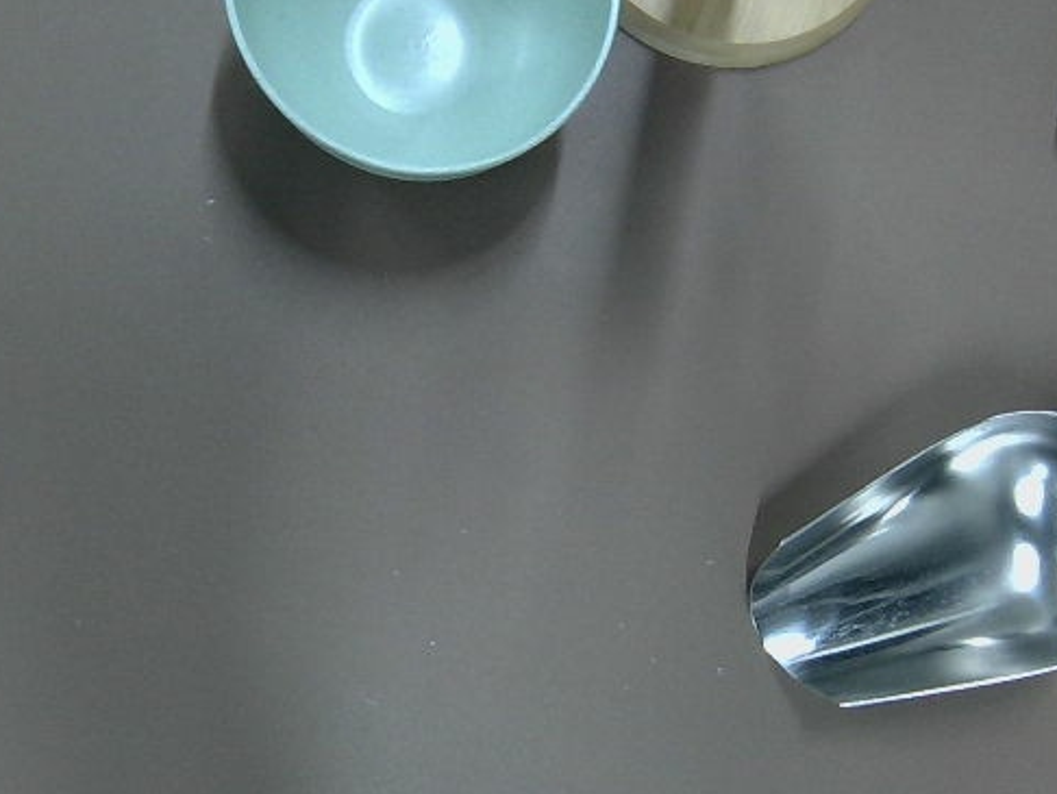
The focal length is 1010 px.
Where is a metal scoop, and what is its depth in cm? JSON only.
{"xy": [990, 562], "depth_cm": 39.0}
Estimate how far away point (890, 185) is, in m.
0.413
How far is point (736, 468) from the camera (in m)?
0.403
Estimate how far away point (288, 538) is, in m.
0.383
